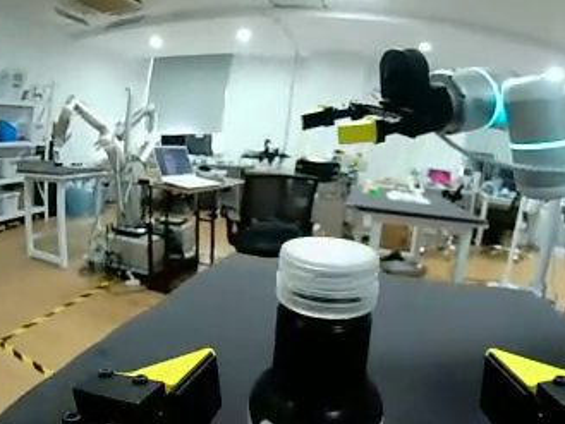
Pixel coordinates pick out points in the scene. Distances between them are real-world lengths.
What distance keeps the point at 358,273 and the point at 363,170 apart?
4050 mm

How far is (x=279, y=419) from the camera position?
0.121m

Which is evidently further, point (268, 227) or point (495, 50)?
point (495, 50)

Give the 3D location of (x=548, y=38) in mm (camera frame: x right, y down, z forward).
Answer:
(2376, -1657, 2417)

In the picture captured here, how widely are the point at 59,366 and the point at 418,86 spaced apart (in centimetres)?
181.0

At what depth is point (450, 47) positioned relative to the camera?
3.129 meters

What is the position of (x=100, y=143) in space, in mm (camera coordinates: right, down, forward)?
(-1361, -498, 2425)

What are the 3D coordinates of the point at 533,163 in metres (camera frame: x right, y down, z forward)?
(0.326, -0.066, 0.394)

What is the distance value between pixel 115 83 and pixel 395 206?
4420 millimetres

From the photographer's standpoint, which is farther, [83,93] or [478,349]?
[83,93]

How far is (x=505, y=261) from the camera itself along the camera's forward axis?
12.668 ft

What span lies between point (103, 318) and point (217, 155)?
9.466ft

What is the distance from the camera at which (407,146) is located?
13.017 feet

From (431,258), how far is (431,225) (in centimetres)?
226.8

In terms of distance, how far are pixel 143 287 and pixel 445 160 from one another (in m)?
3.551

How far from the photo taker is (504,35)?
2602 mm

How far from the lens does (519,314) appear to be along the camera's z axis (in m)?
0.532

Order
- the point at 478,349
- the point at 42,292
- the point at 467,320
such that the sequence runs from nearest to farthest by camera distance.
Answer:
the point at 478,349 → the point at 467,320 → the point at 42,292

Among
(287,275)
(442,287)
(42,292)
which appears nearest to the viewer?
(287,275)

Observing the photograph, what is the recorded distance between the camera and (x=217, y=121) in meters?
4.473

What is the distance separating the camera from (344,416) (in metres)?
0.116

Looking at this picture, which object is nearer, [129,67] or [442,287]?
[442,287]

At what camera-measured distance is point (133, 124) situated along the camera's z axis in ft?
9.146
